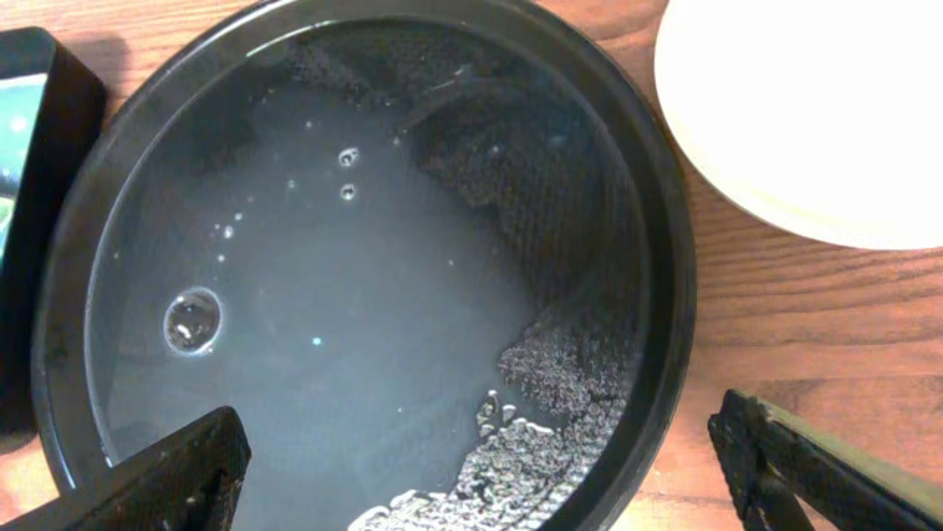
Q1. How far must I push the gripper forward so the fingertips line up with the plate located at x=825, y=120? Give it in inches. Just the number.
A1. 6.8

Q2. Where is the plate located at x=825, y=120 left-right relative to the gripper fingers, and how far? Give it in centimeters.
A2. right by 17.8

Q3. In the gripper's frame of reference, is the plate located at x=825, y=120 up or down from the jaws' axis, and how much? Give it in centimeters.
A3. up by 3.8

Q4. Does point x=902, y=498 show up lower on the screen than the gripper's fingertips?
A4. yes

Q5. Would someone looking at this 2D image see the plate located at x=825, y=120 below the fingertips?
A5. no

